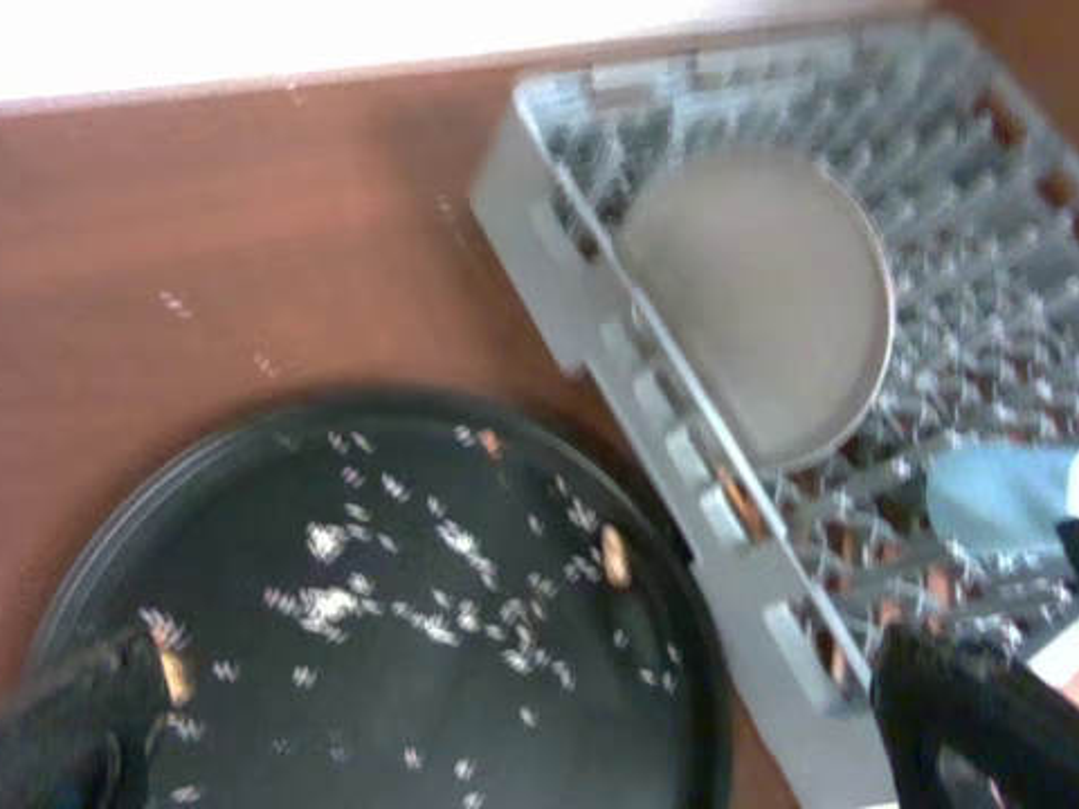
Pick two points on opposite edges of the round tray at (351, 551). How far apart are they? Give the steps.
Real size ≈ 34.6 cm
Opposite edges: (55, 600), (700, 600)
Size in the image = 700 - 55 = 645 px
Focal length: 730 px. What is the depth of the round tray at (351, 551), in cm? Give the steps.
Distance = focal length * real size / size in the image = 730 * 34.6 / 645 = 39.2 cm
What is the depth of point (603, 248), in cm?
43.4
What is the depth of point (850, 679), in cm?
38.0
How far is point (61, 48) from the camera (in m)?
0.463
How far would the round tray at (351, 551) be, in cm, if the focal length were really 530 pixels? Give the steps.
Distance = focal length * real size / size in the image = 530 * 34.6 / 645 = 28.4 cm
